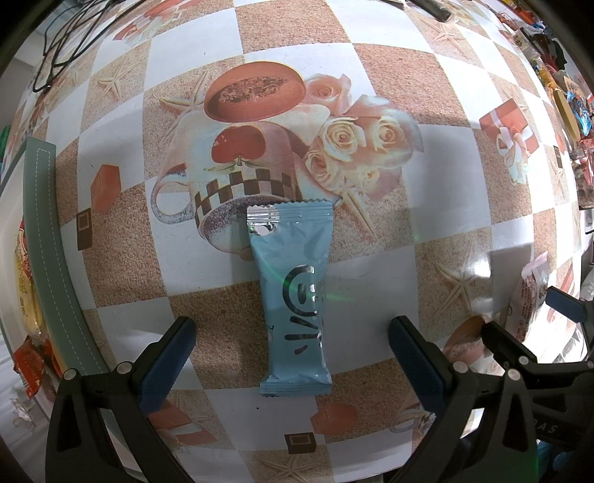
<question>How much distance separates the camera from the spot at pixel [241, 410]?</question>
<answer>The camera is 0.114 meters from the spot at pixel [241, 410].</answer>
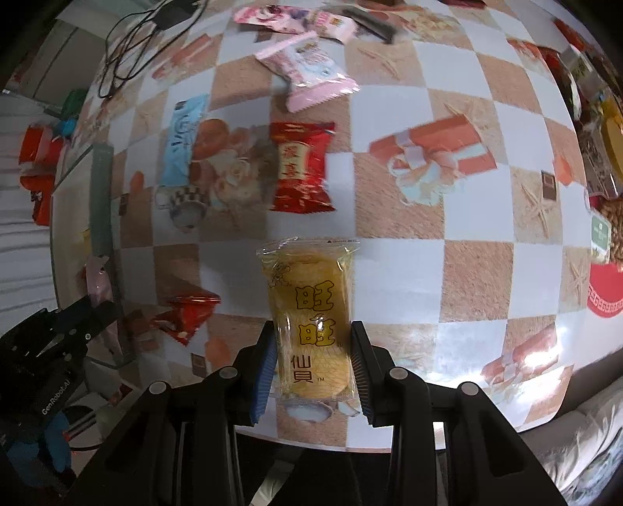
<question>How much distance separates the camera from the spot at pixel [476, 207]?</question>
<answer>The camera is 0.139 meters from the spot at pixel [476, 207].</answer>
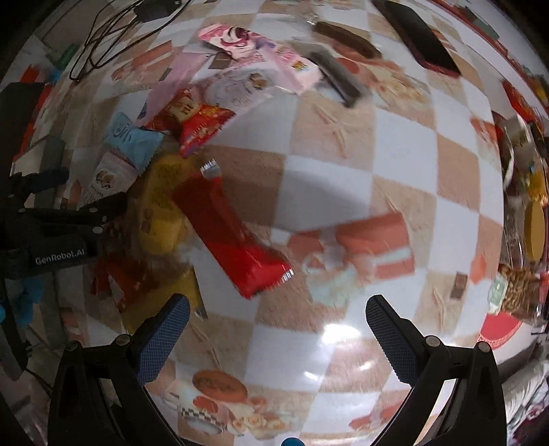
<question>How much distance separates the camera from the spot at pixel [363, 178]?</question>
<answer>The camera is 0.182 meters from the spot at pixel [363, 178].</answer>
